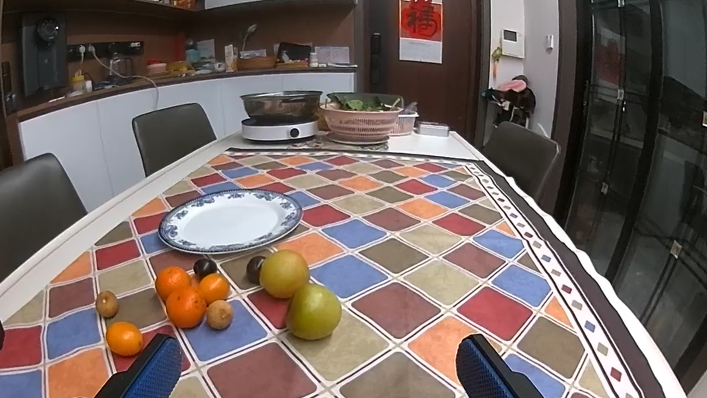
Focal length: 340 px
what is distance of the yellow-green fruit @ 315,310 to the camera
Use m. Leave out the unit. 0.264
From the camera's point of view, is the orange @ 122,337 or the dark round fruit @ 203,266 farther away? dark round fruit
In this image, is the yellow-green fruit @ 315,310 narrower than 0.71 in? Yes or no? No
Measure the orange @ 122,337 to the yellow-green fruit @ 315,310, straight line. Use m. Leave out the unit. 0.171
